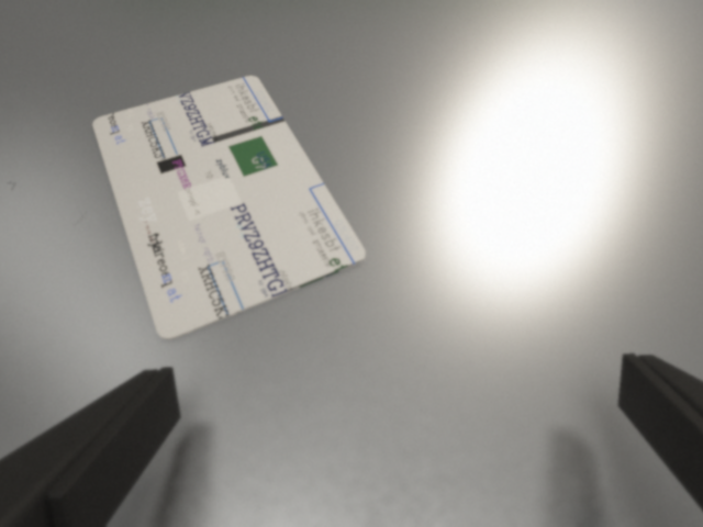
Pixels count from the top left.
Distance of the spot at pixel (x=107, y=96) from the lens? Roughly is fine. About 175 millimetres from the camera.
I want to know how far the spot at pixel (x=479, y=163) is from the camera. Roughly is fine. About 155 millimetres from the camera.
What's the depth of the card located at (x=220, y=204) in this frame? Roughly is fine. It's about 146 millimetres away.
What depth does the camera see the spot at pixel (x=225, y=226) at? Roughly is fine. It's 141 millimetres away.
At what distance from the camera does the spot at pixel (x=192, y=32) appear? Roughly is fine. 196 millimetres from the camera.
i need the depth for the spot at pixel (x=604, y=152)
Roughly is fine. About 157 millimetres from the camera.
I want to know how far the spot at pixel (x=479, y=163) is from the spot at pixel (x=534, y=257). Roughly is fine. Straight line: 36 millimetres.
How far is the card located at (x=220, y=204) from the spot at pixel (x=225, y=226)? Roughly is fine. Roughly 8 millimetres in a straight line.
